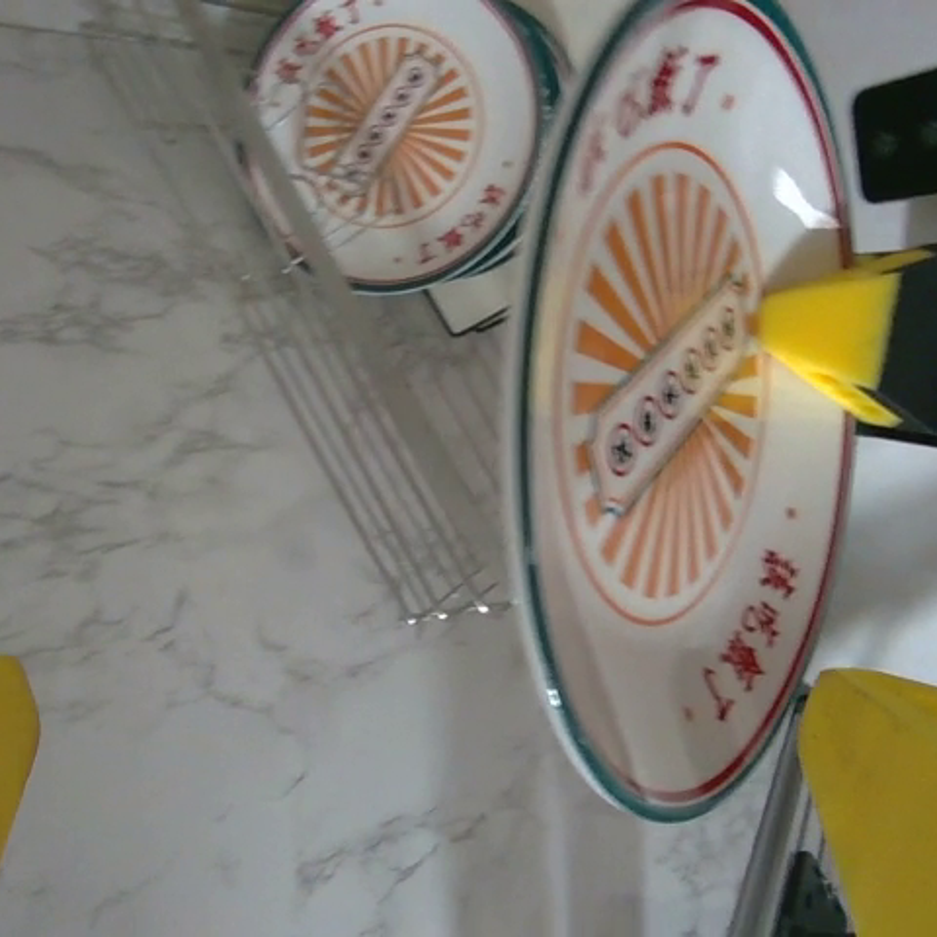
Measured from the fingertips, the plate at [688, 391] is six inches away.
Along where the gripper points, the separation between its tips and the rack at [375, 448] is fourteen inches.
